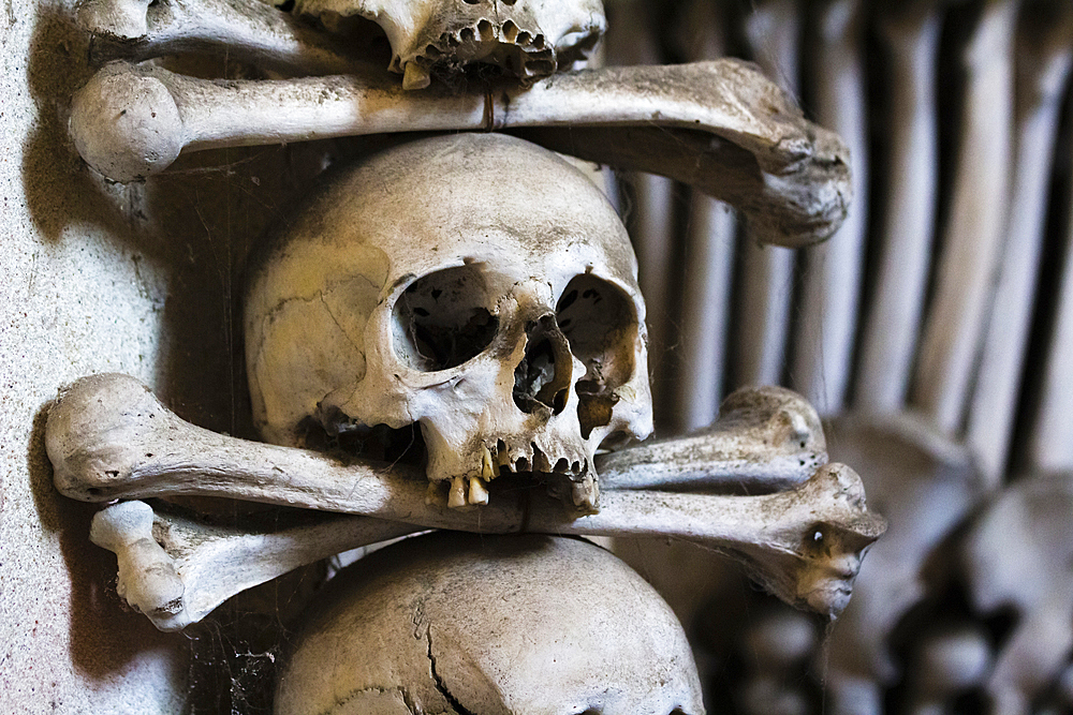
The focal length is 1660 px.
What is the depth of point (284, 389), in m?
0.66
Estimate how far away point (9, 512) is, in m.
0.59
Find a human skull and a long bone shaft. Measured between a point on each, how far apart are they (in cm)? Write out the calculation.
Human skull: at (457, 314), depth ≈ 65.9 cm
Long bone shaft: at (220, 465), depth ≈ 62.1 cm
Gap in the image plane ≈ 10.4 cm
Depth gap = 65.9 - 62.1 = 3.8 cm
Distance = √(gap in the image plane² + depth gap²) = √(10.4² + 3.8²) = 11.1 cm
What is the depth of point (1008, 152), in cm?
93.5
